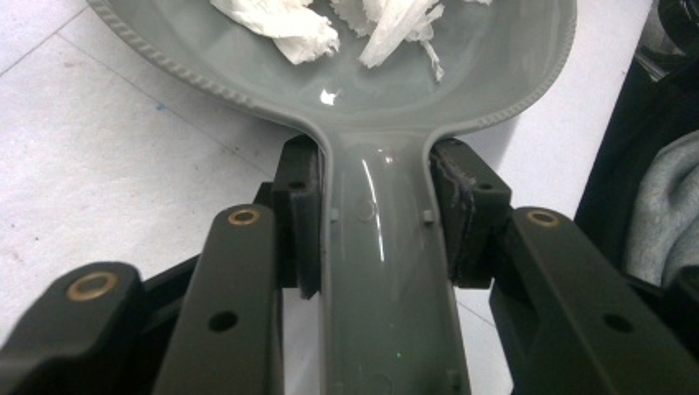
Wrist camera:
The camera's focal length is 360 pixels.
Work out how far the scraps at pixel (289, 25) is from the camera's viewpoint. That's 12.3 cm.
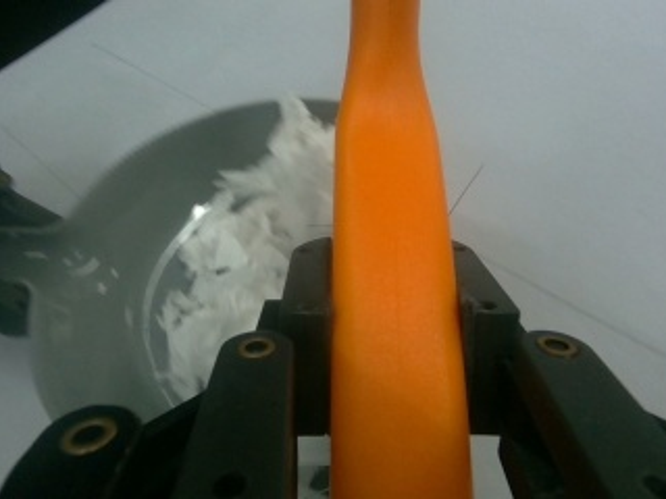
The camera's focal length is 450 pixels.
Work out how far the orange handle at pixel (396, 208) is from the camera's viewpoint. That's 9.2 cm.
